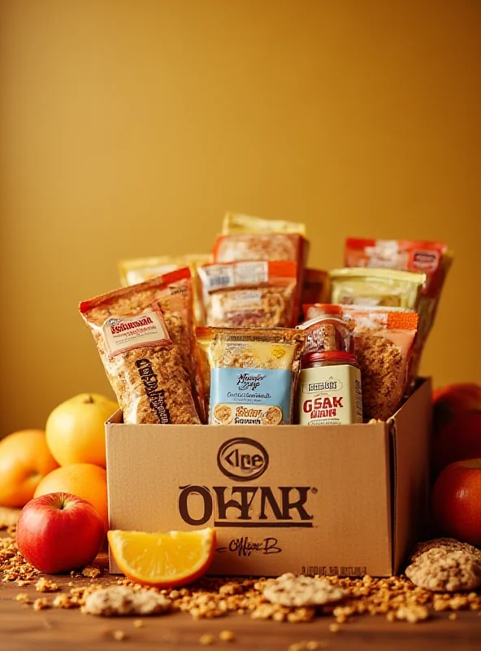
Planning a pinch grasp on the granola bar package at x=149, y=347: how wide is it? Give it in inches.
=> approx. 3.3 inches
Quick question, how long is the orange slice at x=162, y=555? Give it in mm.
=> approx. 82 millimeters
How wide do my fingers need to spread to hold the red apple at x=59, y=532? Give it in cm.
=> approx. 7.3 centimeters
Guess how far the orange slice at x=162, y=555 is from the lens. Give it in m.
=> approx. 1.033 meters
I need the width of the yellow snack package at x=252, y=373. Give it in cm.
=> approx. 8.2 centimeters
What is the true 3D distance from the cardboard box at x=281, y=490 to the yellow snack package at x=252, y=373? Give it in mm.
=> approx. 104 millimeters
